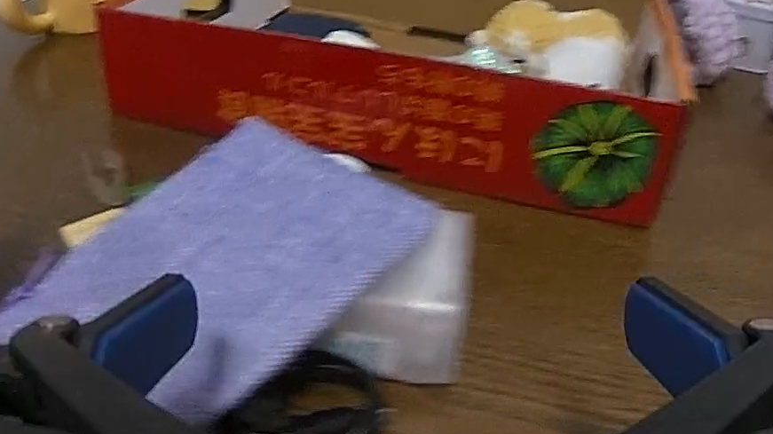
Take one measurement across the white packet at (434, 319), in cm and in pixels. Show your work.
Actual size ≈ 3.5 cm
Opposite edges: (385, 273), (463, 347)
Size in the image = √((463 − 385)² + (347 − 273)²) = 108 px
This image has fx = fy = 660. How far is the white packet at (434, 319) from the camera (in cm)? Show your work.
Depth = focal length × actual size / size in the image = 660 × 3.5 / 108 = 21.4 cm
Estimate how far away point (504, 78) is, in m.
0.299
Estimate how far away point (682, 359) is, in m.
0.107
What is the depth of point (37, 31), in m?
0.482
